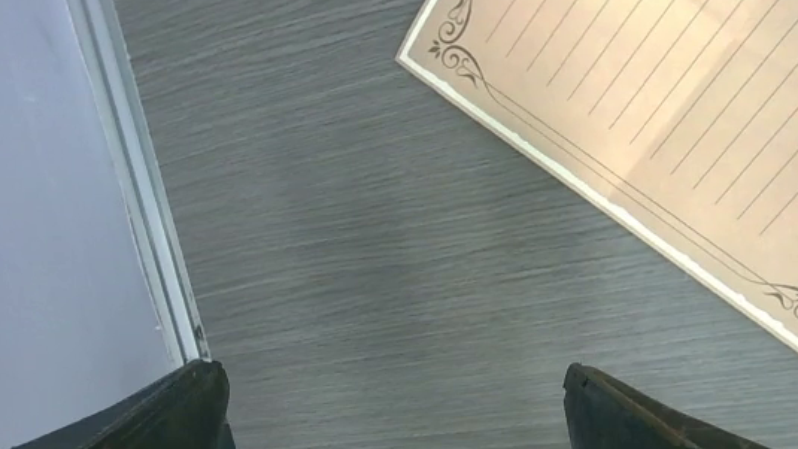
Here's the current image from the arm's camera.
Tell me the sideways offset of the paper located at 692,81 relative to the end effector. 5.3 inches right
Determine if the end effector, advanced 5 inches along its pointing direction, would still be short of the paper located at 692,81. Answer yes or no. yes
